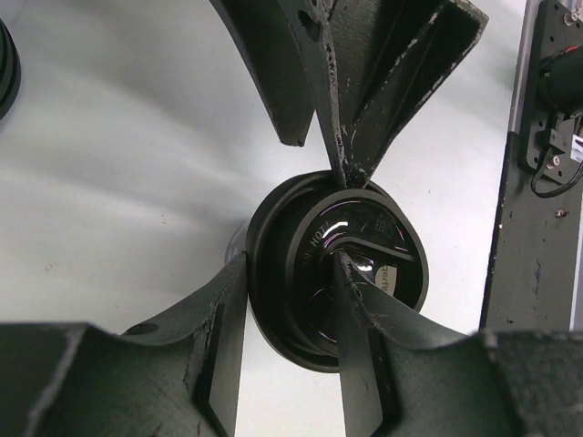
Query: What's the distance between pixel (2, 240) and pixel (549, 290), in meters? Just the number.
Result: 0.451
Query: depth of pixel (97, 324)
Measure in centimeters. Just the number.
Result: 20.2
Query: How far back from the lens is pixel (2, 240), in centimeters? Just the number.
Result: 18.6
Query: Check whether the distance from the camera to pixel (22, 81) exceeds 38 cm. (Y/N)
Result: N
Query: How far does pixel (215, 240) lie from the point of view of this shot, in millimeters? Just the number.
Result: 231
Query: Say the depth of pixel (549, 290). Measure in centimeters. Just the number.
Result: 35.7
